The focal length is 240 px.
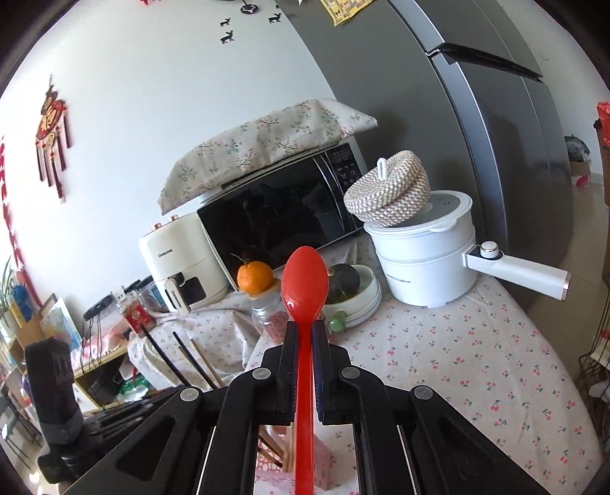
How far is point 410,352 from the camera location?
360 mm

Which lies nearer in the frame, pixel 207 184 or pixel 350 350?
pixel 350 350

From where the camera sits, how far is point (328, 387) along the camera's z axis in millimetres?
75

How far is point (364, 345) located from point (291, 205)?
0.385 m

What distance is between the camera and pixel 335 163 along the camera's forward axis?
57.9cm

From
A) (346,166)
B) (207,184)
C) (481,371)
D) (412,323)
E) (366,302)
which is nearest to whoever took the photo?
(481,371)

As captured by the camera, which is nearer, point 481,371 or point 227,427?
point 227,427

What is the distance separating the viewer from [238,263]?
607 millimetres

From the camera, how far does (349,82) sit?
631 mm

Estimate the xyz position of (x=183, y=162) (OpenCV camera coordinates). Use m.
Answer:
(-0.303, -0.259, 0.480)

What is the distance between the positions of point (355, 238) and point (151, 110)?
1.008m

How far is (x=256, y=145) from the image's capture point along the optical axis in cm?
50.7

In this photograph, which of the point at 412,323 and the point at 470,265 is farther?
the point at 412,323

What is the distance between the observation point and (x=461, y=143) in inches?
15.60

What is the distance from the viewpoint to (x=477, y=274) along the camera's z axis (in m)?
0.428

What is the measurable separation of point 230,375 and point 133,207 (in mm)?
787

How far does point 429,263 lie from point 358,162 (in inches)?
25.69

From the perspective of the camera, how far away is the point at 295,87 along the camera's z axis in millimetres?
760

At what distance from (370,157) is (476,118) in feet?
1.692

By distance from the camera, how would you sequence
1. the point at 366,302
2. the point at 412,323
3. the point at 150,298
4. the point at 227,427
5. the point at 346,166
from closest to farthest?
the point at 227,427
the point at 412,323
the point at 366,302
the point at 346,166
the point at 150,298

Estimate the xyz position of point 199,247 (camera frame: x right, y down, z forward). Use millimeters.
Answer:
(-326, -63, 659)

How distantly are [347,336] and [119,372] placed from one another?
102.7cm

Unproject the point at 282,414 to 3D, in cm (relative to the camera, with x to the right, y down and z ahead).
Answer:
(-0.8, 4.9, 6.7)
